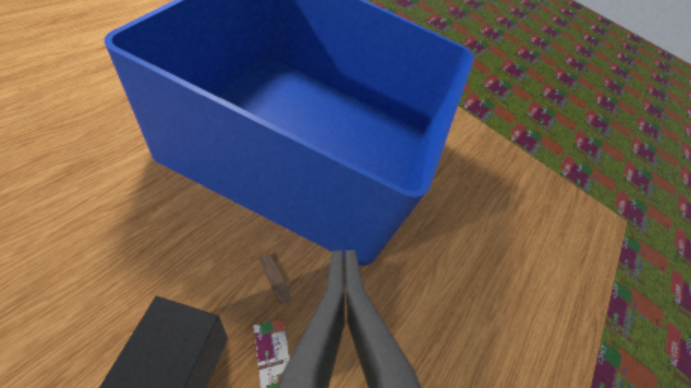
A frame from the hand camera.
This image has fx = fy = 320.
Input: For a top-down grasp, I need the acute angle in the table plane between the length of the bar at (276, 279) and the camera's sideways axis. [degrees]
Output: 58°
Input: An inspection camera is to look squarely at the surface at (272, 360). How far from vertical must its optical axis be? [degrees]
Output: 0°
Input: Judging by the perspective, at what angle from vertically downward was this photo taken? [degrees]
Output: 36°
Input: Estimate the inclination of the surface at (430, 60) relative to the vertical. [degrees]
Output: 0°
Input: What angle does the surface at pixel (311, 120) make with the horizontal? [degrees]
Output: 0°
